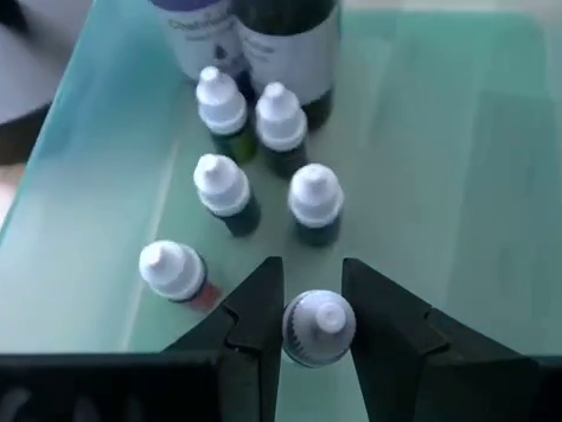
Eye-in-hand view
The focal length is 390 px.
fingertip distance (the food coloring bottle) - 3.1cm
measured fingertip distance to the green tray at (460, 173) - 9.0cm
